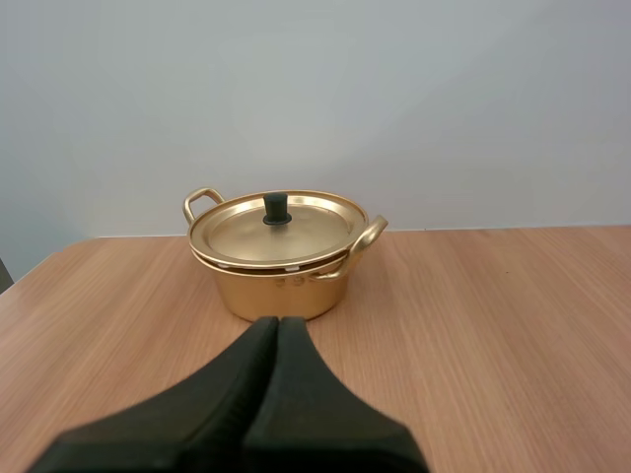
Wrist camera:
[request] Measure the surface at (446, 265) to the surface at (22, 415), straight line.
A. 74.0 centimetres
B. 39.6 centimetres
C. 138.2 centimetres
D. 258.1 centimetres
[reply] B. 39.6 centimetres
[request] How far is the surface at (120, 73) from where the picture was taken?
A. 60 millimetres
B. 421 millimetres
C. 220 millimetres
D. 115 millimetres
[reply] B. 421 millimetres
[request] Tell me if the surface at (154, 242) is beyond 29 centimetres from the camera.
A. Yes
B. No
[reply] A. Yes
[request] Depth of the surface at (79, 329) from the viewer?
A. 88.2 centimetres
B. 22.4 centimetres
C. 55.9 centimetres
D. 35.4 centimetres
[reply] D. 35.4 centimetres
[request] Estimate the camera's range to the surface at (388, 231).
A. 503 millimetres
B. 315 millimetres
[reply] A. 503 millimetres
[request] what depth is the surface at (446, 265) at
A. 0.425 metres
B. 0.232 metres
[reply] A. 0.425 metres
